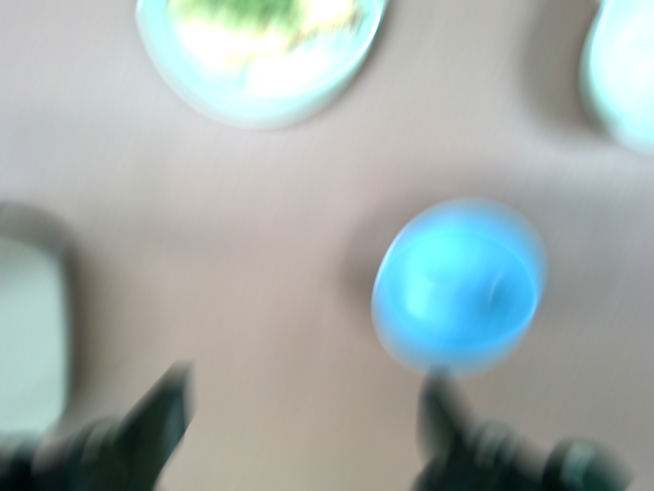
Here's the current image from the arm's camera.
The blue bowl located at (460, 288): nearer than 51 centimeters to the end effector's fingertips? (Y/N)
Y.

